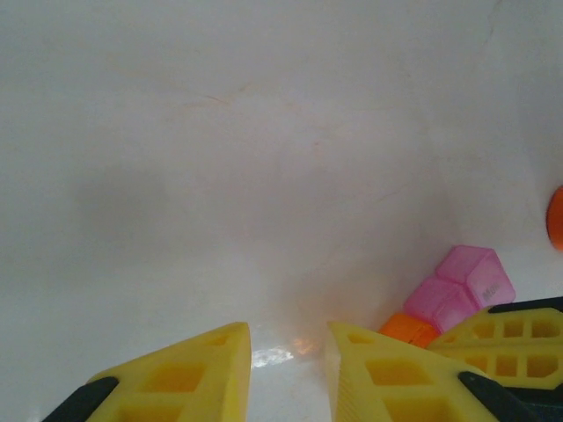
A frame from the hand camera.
Measured from the camera, pixel x=204, y=356 is 70 mm away.
Looking at pixel x=315, y=320 and pixel x=459, y=149, what sits nearer the lens is pixel x=315, y=320.
Pixel x=100, y=122 is at a depth of 125 mm.
The depth of pixel x=422, y=160 is 190 mm.
The camera sees pixel x=320, y=353 at a depth of 170 mm.
The estimated depth of pixel x=294, y=125 from the camera is 157 mm.
In the real scene, pixel x=294, y=125 and pixel x=204, y=356 are separated by 112 mm, point to point.
